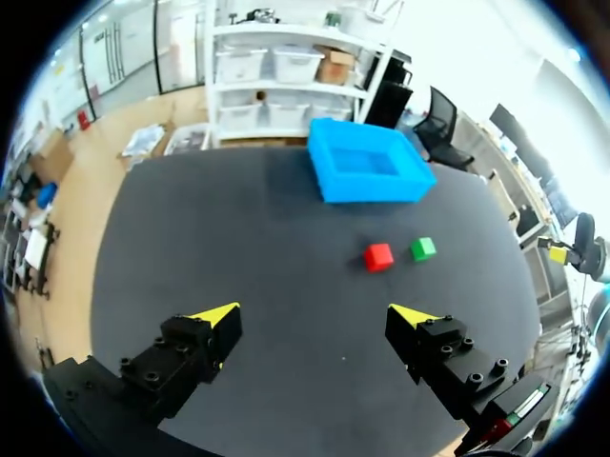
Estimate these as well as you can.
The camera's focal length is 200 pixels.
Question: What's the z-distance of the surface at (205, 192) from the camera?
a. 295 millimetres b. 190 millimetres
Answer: a. 295 millimetres

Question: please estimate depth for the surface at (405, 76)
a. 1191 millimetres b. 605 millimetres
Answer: a. 1191 millimetres

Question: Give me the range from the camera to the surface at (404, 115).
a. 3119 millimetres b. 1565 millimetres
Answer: b. 1565 millimetres

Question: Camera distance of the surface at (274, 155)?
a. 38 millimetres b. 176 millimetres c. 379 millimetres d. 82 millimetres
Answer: c. 379 millimetres

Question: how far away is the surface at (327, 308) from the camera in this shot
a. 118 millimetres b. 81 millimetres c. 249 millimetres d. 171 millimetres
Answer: c. 249 millimetres

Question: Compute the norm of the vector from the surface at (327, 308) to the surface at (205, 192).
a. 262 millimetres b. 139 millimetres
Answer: a. 262 millimetres

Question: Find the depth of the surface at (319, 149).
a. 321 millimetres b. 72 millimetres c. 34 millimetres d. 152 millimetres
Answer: a. 321 millimetres

